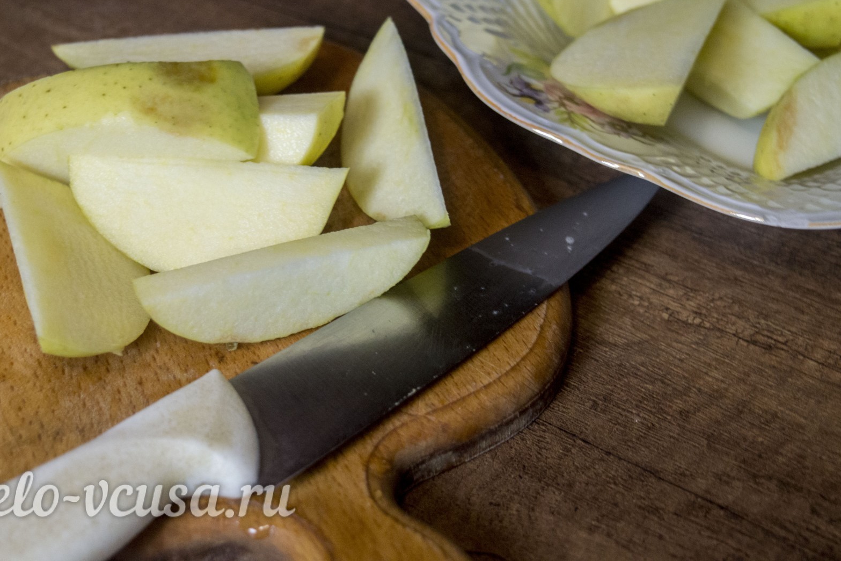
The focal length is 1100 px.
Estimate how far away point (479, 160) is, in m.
0.332
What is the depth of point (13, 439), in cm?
25.7
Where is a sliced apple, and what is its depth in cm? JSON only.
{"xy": [284, 282], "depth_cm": 26.9}
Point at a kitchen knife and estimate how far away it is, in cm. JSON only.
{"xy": [424, 327], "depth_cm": 27.8}
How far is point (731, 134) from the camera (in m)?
0.346
